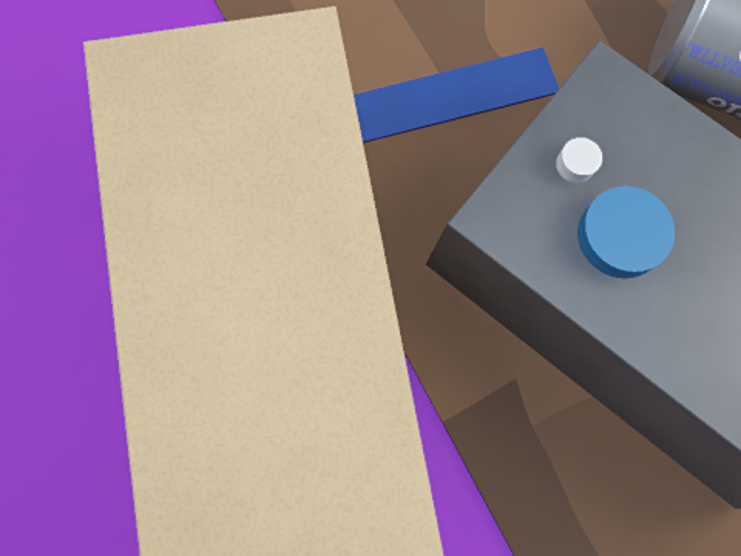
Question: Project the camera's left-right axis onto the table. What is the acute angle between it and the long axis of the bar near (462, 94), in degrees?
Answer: 17°.

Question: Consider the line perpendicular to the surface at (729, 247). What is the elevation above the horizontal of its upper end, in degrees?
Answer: 90°.

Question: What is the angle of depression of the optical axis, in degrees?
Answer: 75°.

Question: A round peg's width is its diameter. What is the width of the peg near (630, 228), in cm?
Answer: 3.8 centimetres.

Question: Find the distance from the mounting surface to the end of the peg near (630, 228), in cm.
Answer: 1.2 centimetres.

